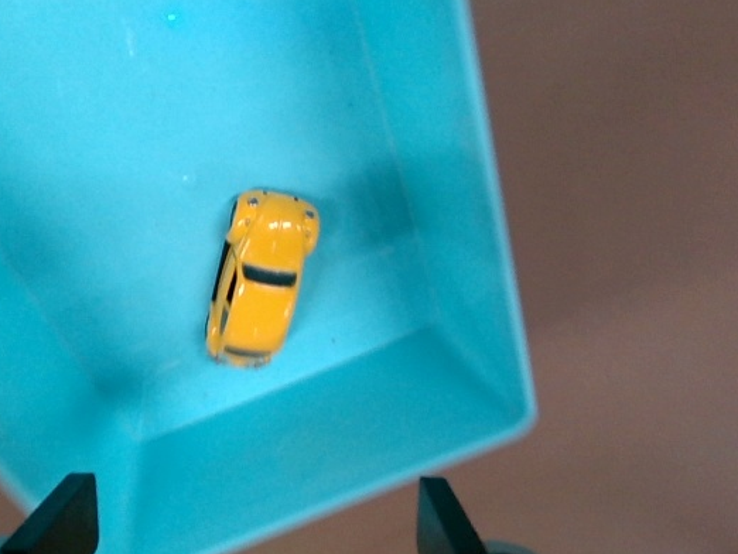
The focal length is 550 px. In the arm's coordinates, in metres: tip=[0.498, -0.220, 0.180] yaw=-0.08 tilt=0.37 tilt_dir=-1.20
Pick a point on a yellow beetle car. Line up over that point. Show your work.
Yellow beetle car: at (274, 228)
Going straight down, the gripper lands at: (227, 277)
Error right in the picture ~ 0.027 m
Error up in the picture ~ 0.026 m
Picture right, in the arm's axes = (cos(yaw), sin(yaw)) = (cos(-0.08), sin(-0.08)) = (0.997, -0.080)
Picture up, in the arm's axes = (-sin(yaw), cos(yaw)) = (0.080, 0.997)
Move = error right * picture right + error up * picture up = 0.027 * (0.997, -0.080) + 0.026 * (0.080, 0.997) = (0.029, 0.024) m
New position = tip + move = (0.498, -0.220) + (0.029, 0.024) = (0.527, -0.196) m
Distance to move = sqrt(0.029**2 + 0.024**2) = 0.038 m
Lined up to begin with (within 0.02 m)? 0.038 >= 0.02, so no
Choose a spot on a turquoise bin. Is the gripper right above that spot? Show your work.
Turquoise bin: at (61, 115)
Going straight down, the gripper lands at: (227, 277)
Error right in the picture ~ -0.077 m
Error up in the picture ~ 0.086 m
Picture right, in the arm's axes = (cos(yaw), sin(yaw)) = (cos(-0.08), sin(-0.08)) = (0.997, -0.080)
Picture up, in the arm's axes = (-sin(yaw), cos(yaw)) = (0.080, 0.997)
Move = error right * picture right + error up * picture up = -0.077 * (0.997, -0.080) + 0.086 * (0.080, 0.997) = (-0.070, 0.092) m
New position = tip + move = (0.498, -0.220) + (-0.070, 0.092) = (0.428, -0.128) m
Distance to move = sqrt((-0.070)**2 + 0.092**2) = 0.116 m
Lined up (within 0.02 m)? 0.116 >= 0.02, so no
